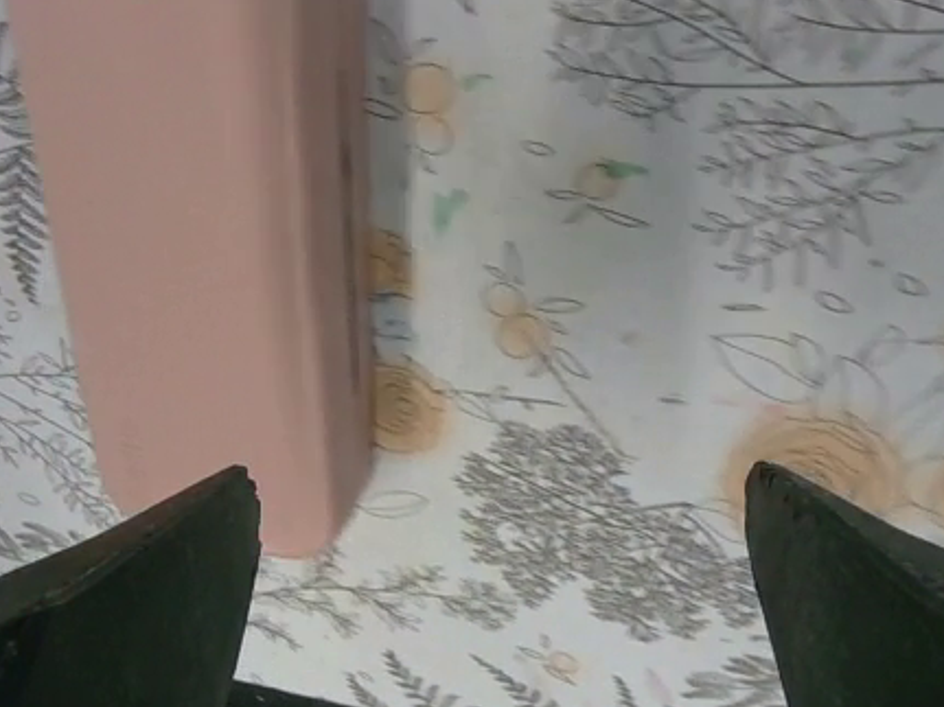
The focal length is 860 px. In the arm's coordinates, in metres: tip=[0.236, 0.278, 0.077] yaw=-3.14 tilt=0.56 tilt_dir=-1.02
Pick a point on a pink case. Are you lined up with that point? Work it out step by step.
Pink case: pixel (182, 176)
Where the gripper would land: (586, 360)
Error right in the image: about -0.079 m
Error up in the image: about 0.046 m
Image right, in the arm's axes = (cos(yaw), sin(yaw)) = (cos(-3.14), sin(-3.14)) = (-1.000, -0.002)
Image up, in the arm's axes = (-sin(yaw), cos(yaw)) = (0.002, -1.000)
Move = error right * image right + error up * image up = -0.079 * (-1.000, -0.002) + 0.046 * (0.002, -1.000) = (0.079, -0.046) m
New position = tip + move = (0.236, 0.278) + (0.079, -0.046) = (0.315, 0.232) m
Distance to move = sqrt(0.079^2 + (-0.046)^2) = 0.091 m
Lined up (within 0.02 m)? 0.091 >= 0.02, so no
